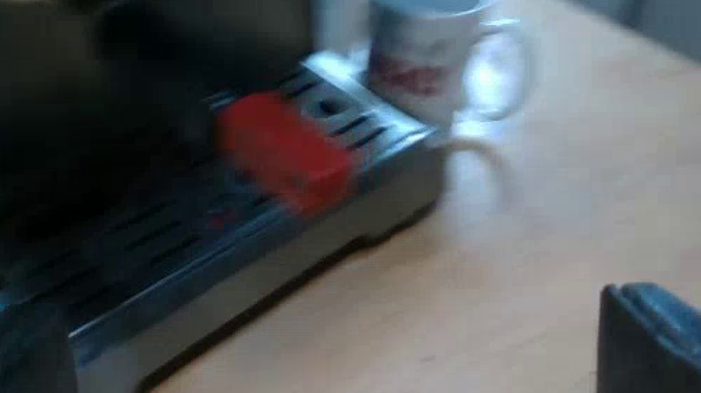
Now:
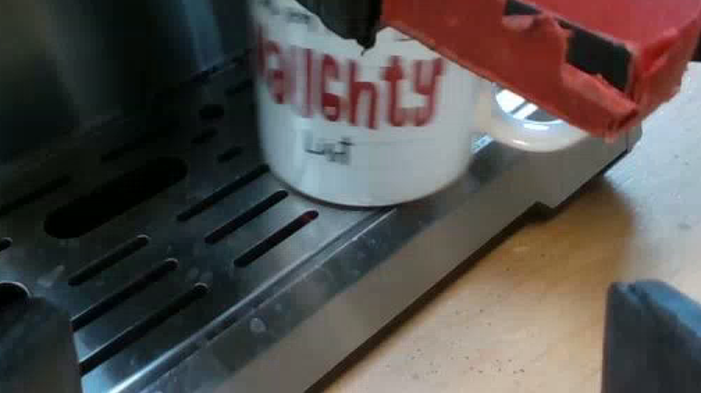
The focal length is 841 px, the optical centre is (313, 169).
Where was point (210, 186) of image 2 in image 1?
[130, 212]
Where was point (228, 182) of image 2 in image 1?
[143, 210]
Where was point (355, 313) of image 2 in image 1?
[222, 303]
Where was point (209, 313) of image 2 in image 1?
[122, 298]
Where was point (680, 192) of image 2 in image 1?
[470, 231]
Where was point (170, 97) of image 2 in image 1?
[106, 144]
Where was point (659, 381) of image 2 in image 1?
on the gripper
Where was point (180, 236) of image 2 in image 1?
[106, 246]
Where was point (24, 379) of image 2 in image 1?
on the gripper
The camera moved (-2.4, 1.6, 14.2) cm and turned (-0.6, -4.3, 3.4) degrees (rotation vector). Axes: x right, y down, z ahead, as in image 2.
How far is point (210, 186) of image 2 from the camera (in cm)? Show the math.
In image 1: (130, 212)
Lens distortion: small
Without the rotation = (130, 212) rotated by (0.6, 4.3, -3.4) degrees = (198, 211)
Parallax in y = 211 - 186 = 25 px
Pixels from centre = 211 - 169 = 42 px
Depth = (focal length * move down - pixels from centre * move ahead) / parallax = (841 * 1.6 - 42 * 14.2) / 25 = (1345.6 - 596.4) / 25 = 749.2 / 25 = 30.0 cm
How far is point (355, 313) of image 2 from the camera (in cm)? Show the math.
In image 1: (222, 303)
Lens distortion: small
Without the rotation = (222, 303) rotated by (0.6, 4.3, -3.4) degrees = (293, 297)
Parallax in x = 293 - 355 = -62 px
Pixels from centre = 293 - 313 = -20 px
Depth = (focal length * move right - pixels from centre * move ahead) / parallax = (841 * (-2.4) - (-20) * 14.2) / (-62) = (-2018.4 - (-284)) / (-62) = -1734.4 / (-62) = 28.0 cm
